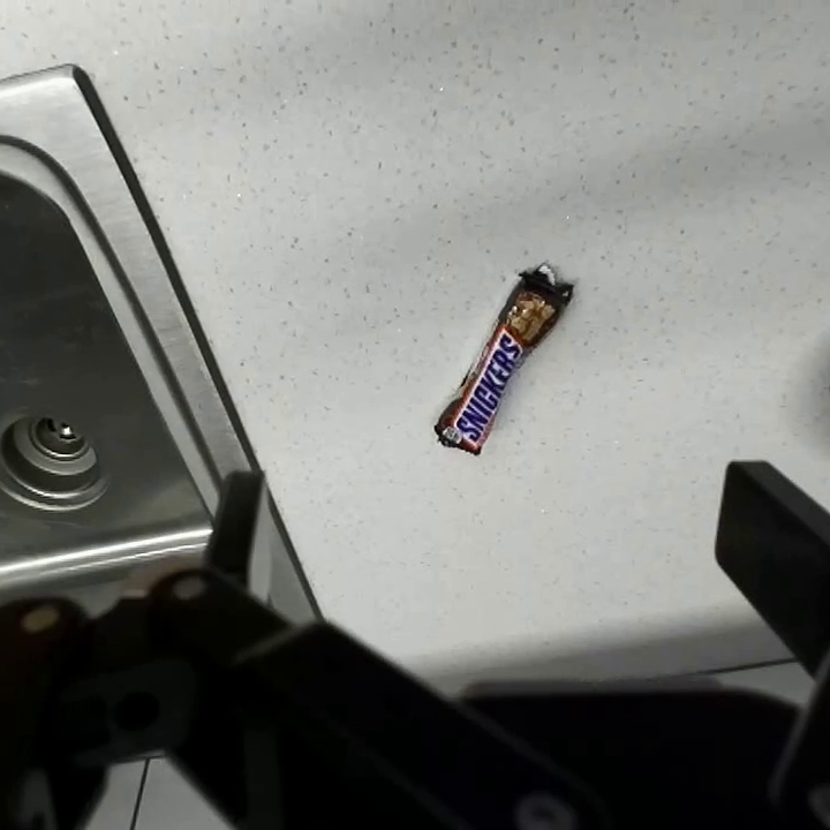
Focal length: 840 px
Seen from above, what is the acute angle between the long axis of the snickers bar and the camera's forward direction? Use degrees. 32
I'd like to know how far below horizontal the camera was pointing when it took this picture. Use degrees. 54
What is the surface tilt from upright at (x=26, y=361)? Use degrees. 88
